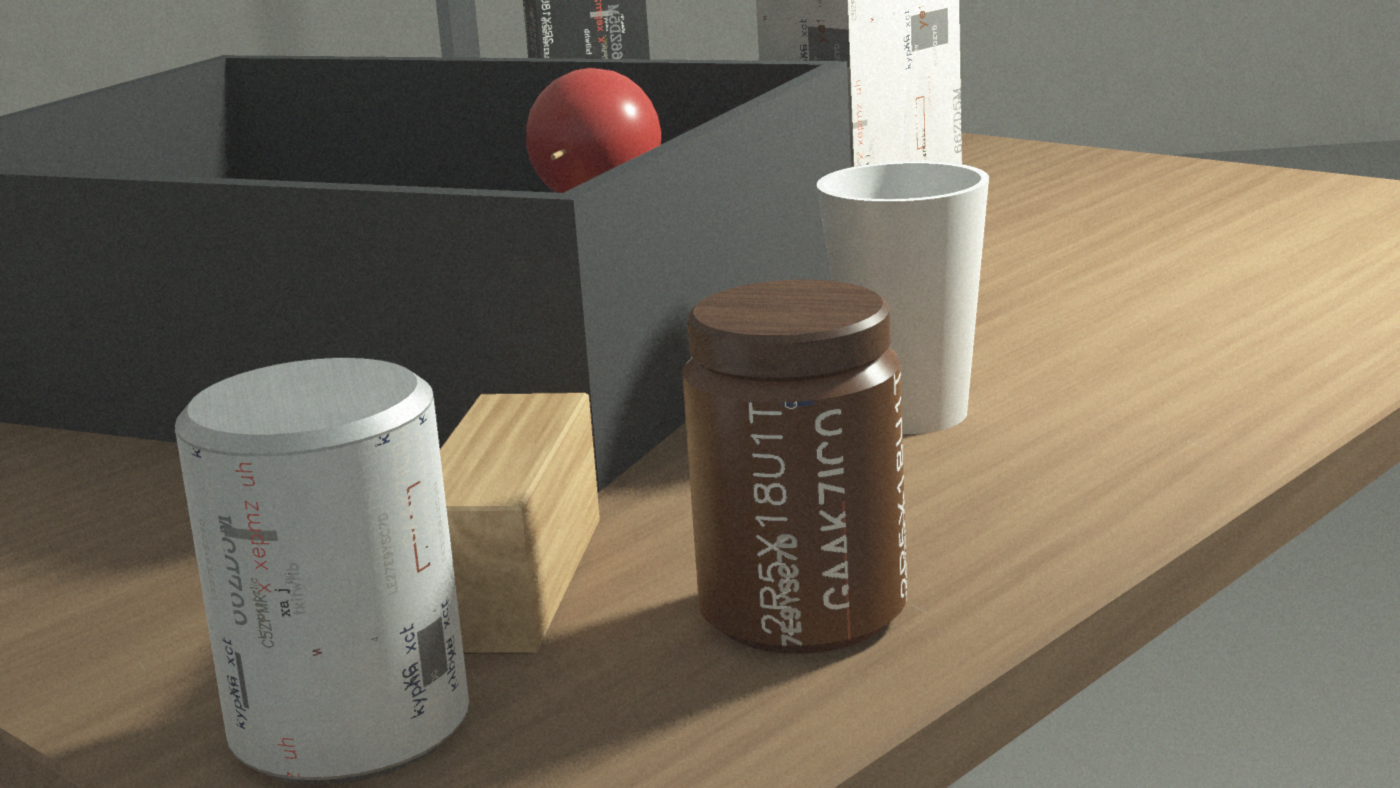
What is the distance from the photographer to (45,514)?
0.768 m

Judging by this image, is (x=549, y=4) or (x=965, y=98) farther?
(x=965, y=98)

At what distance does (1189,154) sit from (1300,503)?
12.481 ft

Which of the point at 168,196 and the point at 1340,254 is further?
the point at 1340,254

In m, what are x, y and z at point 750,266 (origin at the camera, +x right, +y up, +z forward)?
(0.024, 0.059, 0.875)

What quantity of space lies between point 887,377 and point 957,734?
0.113 meters

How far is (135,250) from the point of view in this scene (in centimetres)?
81.3

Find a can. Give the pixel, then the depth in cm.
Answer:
(325,567), 52.5 cm

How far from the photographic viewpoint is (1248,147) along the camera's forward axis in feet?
14.381

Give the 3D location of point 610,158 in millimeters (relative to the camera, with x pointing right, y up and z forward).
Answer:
(-41, 108, 858)

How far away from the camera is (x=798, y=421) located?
1.893 feet

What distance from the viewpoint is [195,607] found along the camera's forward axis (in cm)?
67.4

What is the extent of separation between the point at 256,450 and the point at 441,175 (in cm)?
58.8

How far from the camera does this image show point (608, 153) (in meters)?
0.856

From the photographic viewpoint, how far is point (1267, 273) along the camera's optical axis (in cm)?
97.9

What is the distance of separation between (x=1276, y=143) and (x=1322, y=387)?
3.771 meters

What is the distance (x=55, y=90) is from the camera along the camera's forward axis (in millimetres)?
4311

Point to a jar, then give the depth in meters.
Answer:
(796, 464), 0.582 meters

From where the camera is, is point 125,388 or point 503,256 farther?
point 125,388
